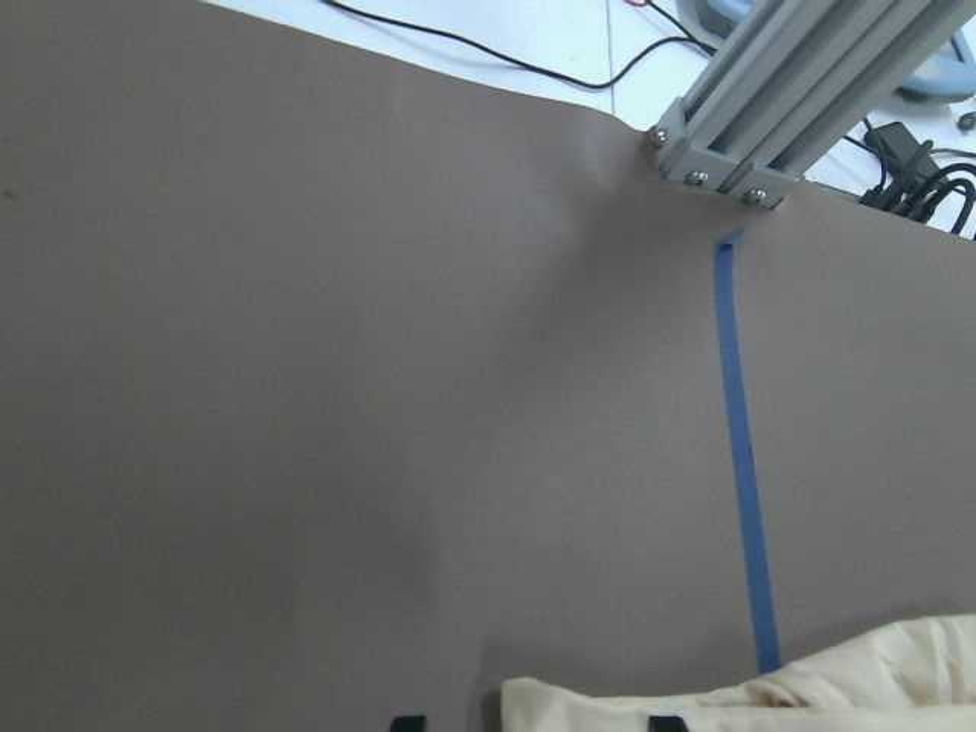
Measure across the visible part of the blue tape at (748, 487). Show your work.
True size ~ 19.0 cm
Edge pixels: (727, 236), (763, 672)
Apparent size = sqrt((763 - 727)**2 + (672 - 236)**2) = 437 px
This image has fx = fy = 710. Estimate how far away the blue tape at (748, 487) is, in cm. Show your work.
Depth = focal length * true size / apparent size = 710 * 19.0 / 437 = 30.9 cm
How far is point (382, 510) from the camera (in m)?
0.23
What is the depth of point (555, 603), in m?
0.23
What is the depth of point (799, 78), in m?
0.28
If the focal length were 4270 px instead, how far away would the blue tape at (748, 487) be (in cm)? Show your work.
Depth = focal length * true size / apparent size = 4270 * 19.0 / 437 = 185.7 cm
